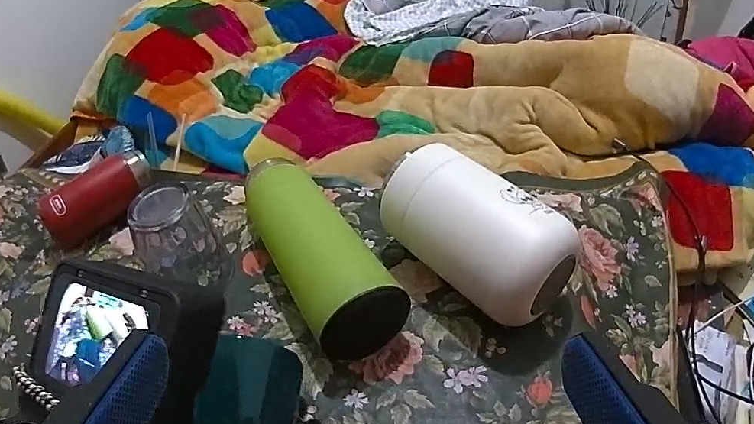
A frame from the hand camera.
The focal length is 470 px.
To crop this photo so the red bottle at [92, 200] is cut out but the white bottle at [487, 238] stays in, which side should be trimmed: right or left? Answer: left
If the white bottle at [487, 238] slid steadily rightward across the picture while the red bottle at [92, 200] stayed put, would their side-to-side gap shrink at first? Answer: no
